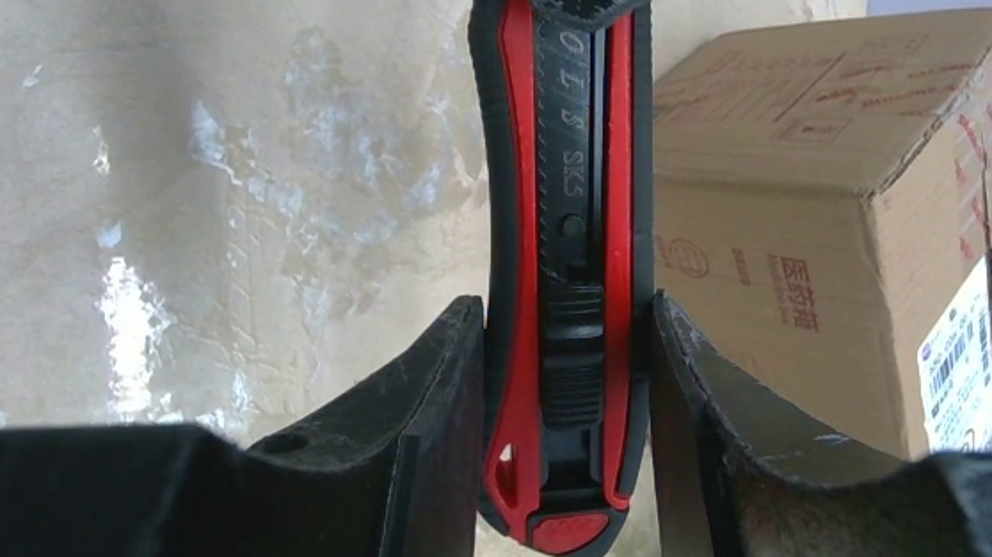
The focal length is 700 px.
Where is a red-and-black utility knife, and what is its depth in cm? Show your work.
Location: (566, 95)
Edge pixels: (489, 175), (650, 172)
Apparent span = √((650 − 489)² + (175 − 172)²) = 161 px
Physical span ≈ 3.1 cm
Depth = focal length × physical span / apparent span = 700 × 3.1 / 161 = 13.5 cm
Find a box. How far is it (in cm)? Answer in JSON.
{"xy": [847, 187], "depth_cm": 26.0}
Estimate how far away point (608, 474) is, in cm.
14.9
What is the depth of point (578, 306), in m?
0.14
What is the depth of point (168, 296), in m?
0.26
